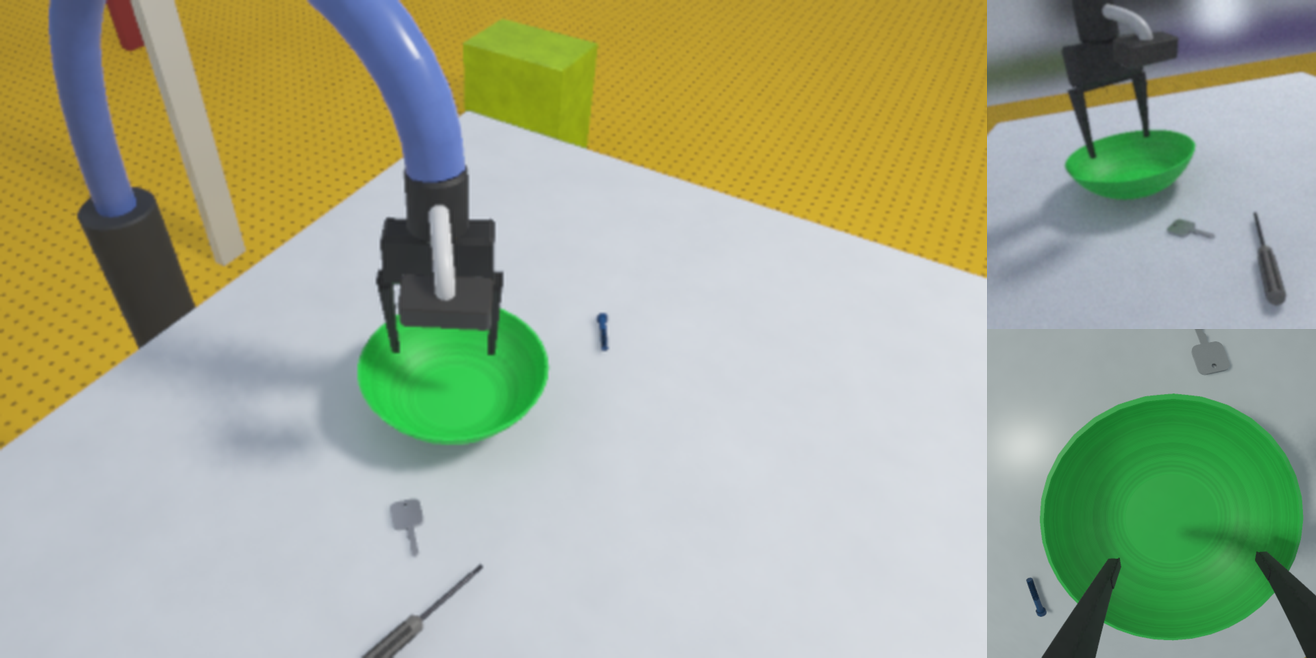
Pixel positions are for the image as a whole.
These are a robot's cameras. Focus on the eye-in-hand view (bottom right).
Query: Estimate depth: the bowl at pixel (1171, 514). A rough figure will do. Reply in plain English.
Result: Depth: 171 mm.
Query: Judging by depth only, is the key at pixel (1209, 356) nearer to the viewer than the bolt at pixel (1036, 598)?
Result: yes
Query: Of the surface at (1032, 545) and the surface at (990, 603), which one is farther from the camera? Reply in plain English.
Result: The surface at (990, 603) is farther.
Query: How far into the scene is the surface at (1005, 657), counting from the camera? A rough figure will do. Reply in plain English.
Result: Maybe 258 mm.
